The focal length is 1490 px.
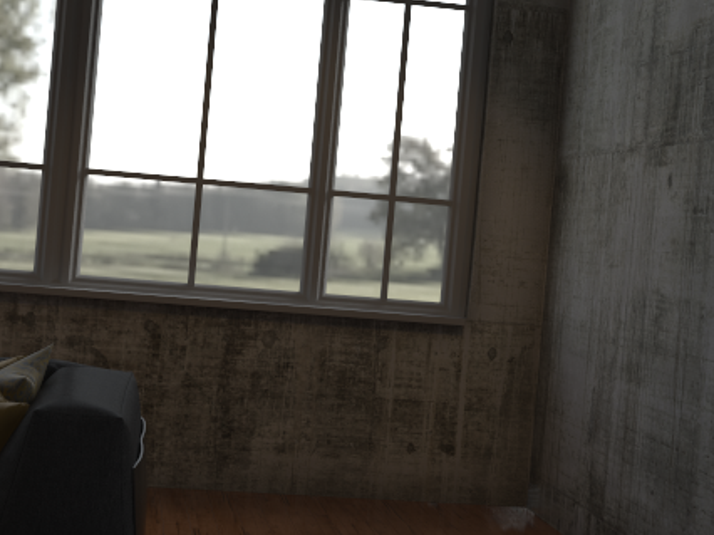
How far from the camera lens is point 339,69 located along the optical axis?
771 cm

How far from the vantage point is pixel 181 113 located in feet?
25.0

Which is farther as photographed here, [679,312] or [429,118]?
[429,118]

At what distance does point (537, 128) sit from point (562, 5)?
2.18 ft

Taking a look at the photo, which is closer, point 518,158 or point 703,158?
point 703,158

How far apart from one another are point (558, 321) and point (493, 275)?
0.46m

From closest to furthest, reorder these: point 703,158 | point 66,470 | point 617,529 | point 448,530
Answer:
point 66,470, point 703,158, point 617,529, point 448,530

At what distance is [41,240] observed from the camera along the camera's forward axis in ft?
24.7

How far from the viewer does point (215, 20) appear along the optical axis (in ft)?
25.0

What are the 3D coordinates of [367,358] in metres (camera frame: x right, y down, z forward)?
(0.06, 0.47, 7.74)

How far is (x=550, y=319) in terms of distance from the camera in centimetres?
772

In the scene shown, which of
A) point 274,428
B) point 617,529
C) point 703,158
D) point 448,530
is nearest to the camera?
point 703,158

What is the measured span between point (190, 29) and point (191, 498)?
93.4 inches

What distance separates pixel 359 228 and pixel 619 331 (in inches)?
66.4

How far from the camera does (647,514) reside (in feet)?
20.1

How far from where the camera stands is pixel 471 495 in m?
7.85

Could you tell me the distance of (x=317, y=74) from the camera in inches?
304

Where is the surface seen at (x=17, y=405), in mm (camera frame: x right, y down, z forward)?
(-972, 393, 4280)

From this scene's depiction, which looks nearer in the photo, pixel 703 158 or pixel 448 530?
pixel 703 158

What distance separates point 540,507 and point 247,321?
70.1 inches

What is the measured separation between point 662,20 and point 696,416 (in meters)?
1.78

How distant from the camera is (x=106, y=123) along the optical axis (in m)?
7.55

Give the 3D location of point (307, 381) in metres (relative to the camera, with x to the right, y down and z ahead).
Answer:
(-0.25, 0.59, 7.69)
